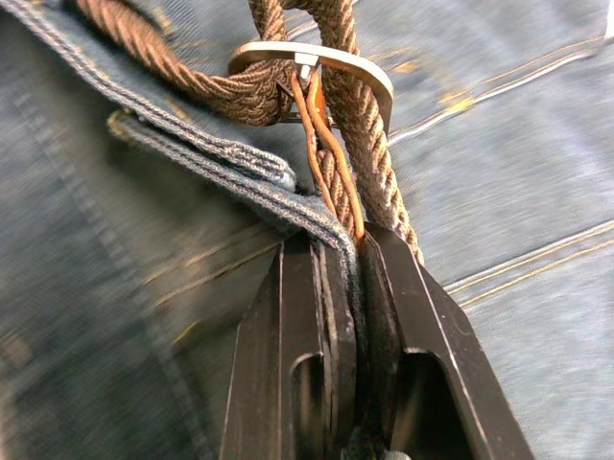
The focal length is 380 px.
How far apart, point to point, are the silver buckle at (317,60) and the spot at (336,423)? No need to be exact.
7 cm
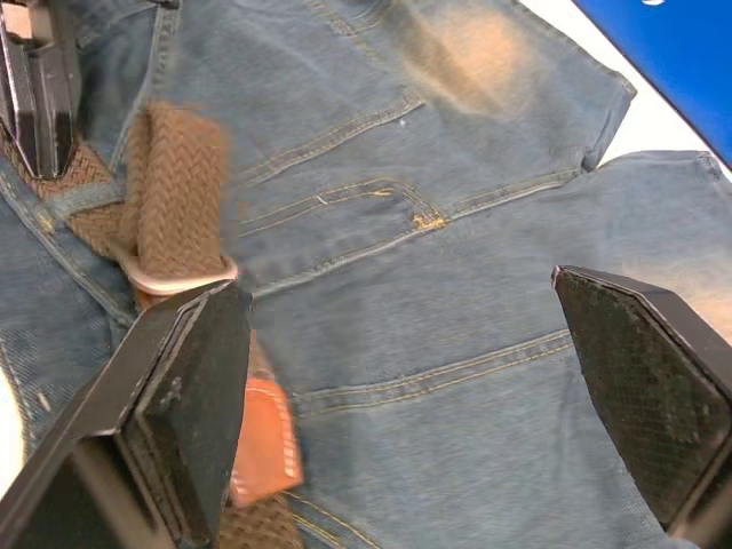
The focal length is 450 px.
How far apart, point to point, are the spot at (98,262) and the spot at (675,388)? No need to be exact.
21 cm
